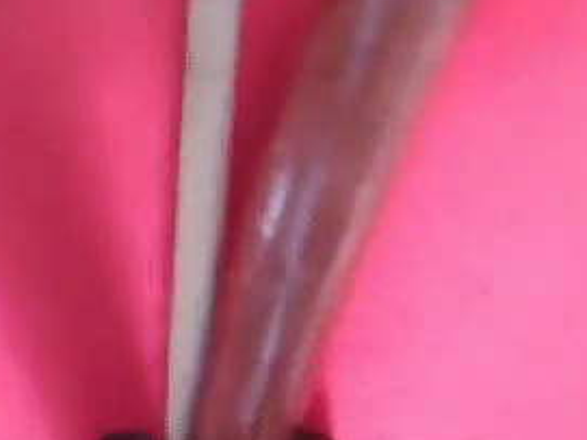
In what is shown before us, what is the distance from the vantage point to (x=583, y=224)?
0.115 m

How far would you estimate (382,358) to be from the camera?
0.383 feet

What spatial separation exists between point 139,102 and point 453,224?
0.117 feet

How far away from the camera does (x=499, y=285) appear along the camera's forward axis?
4.57 inches

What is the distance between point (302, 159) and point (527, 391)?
1.45 inches

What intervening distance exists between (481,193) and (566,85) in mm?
14

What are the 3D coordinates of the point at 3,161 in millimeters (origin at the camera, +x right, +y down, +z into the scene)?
(-31, -6, 112)

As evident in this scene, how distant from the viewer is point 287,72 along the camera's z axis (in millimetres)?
110

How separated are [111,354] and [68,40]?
0.111 feet

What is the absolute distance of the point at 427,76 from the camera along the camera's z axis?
105 mm

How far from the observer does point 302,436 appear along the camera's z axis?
4.50 inches

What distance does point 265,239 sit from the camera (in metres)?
0.106

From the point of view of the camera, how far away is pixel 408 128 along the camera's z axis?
106 mm

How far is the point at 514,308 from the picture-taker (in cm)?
11.6

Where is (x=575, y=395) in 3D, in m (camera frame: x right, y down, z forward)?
(0.030, 0.019, 0.118)

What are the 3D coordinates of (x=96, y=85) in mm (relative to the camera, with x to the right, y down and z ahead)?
(-21, -14, 111)

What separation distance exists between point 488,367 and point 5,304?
0.053 metres

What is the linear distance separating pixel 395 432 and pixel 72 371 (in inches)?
1.41
